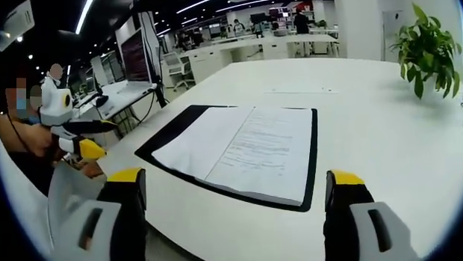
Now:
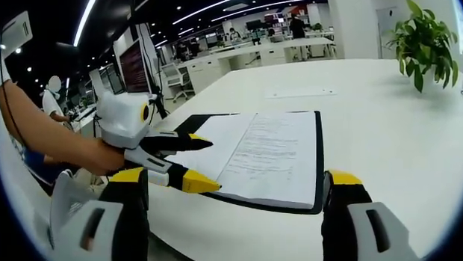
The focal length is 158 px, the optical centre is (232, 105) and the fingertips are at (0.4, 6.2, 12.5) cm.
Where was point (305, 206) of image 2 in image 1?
[294, 203]
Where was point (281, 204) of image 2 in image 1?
[272, 199]
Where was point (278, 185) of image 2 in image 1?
[270, 180]
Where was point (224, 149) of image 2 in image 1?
[219, 142]
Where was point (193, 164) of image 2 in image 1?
[188, 154]
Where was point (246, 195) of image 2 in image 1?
[238, 188]
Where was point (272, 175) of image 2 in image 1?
[264, 170]
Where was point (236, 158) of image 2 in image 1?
[231, 150]
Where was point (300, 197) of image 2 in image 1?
[290, 194]
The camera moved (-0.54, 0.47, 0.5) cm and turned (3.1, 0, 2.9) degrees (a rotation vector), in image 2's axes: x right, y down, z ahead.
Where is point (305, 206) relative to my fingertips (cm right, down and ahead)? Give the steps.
Match in image 1: (294, 203)
Lens distortion: too large to triangulate
Estimated depth ≈ 18.6 cm
Right of the camera ≈ 11.3 cm
Down from the camera ≈ 15.6 cm
From the fingertips = (right, down, depth) - fingertips = (11.3, 15.6, 18.6) - (0.4, 6.2, 12.5) = (10.9, 9.4, 6.1) cm
Would closing now pinch that exact spot? no
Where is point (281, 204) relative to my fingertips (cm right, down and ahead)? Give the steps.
Match in image 1: (272, 199)
Lens distortion: too large to triangulate
Estimated depth ≈ 20.5 cm
Right of the camera ≈ 7.8 cm
Down from the camera ≈ 15.7 cm
From the fingertips = (right, down, depth) - fingertips = (7.8, 15.7, 20.5) - (0.4, 6.2, 12.5) = (7.4, 9.5, 8.0) cm
Would closing now pinch that exact spot? no
